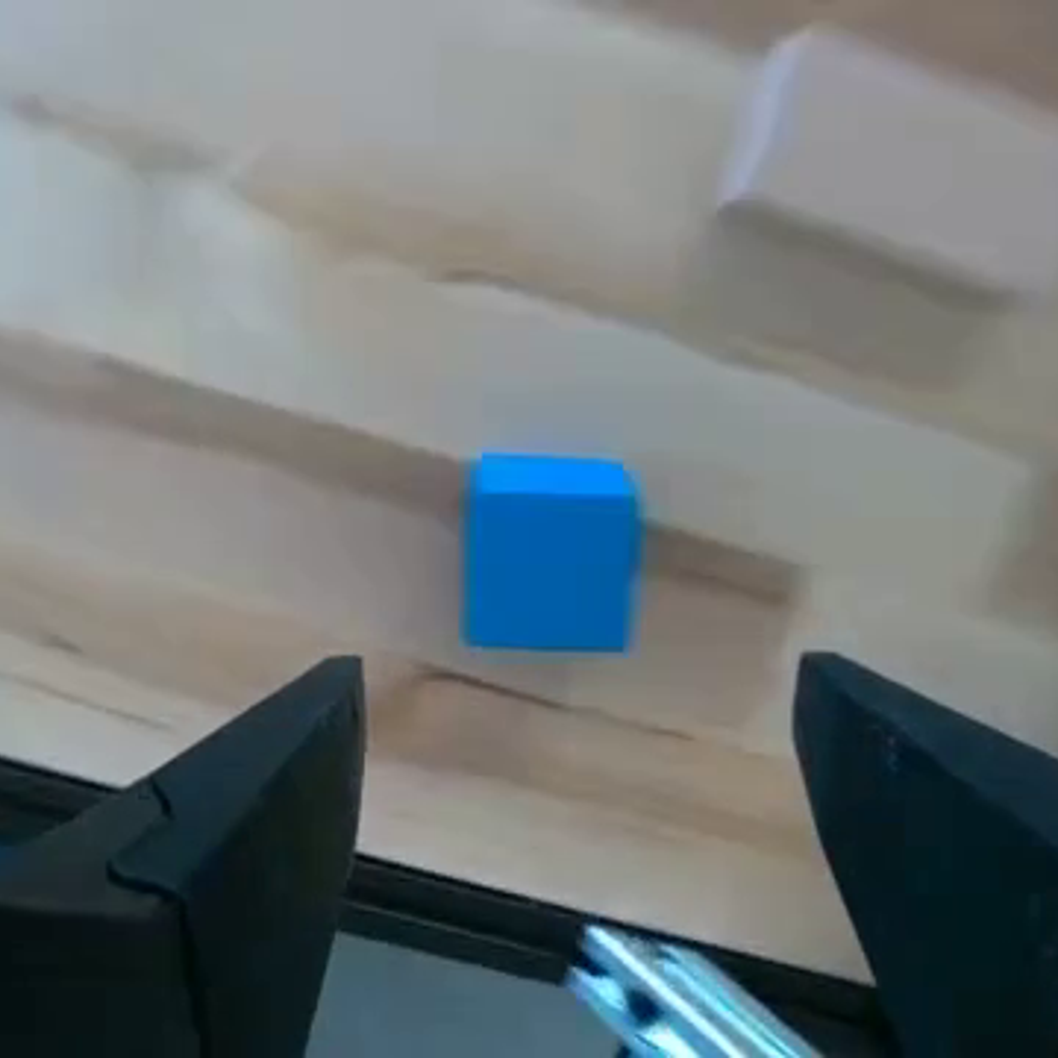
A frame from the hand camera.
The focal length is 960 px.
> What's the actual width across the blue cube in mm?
32 millimetres
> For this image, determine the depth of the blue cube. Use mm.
172 millimetres
